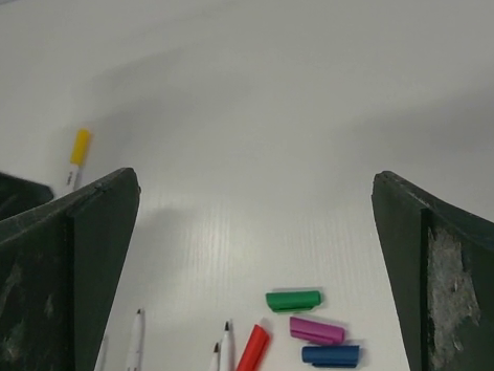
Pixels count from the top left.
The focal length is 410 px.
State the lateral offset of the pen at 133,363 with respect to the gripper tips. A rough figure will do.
Left 4 inches.

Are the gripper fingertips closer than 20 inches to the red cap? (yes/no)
Yes.

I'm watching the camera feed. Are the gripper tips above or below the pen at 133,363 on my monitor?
Above.

